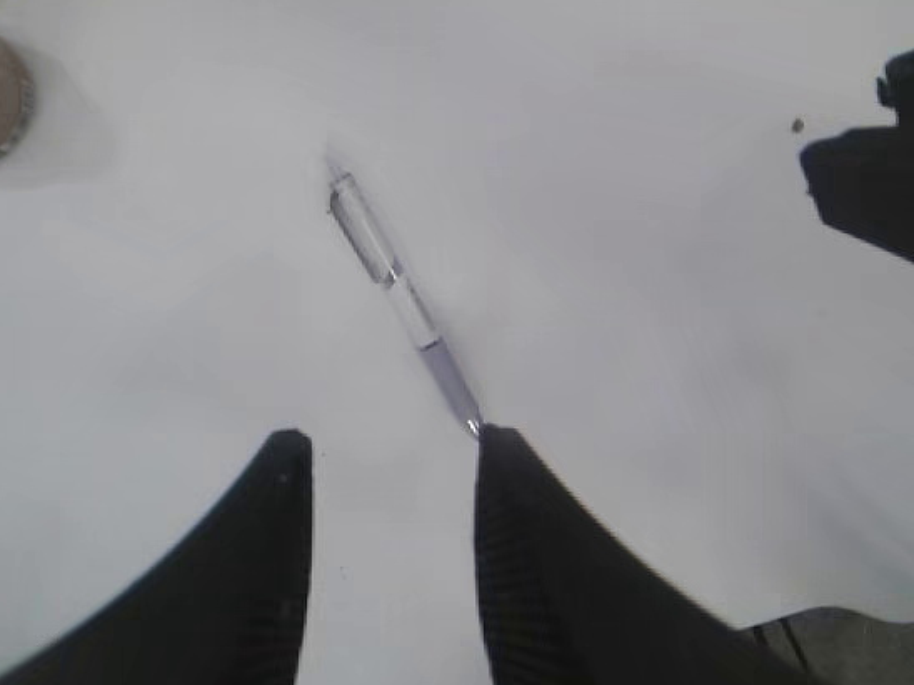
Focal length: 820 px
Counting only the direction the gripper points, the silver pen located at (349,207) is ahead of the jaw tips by 24.2 cm.
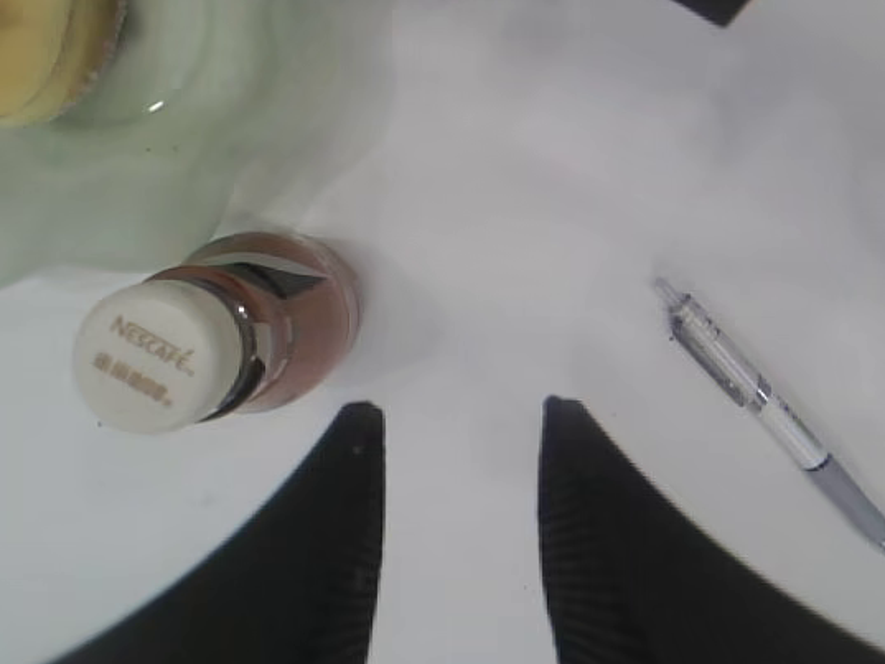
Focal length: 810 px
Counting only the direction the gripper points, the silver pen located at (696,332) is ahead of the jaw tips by 19.0 cm.
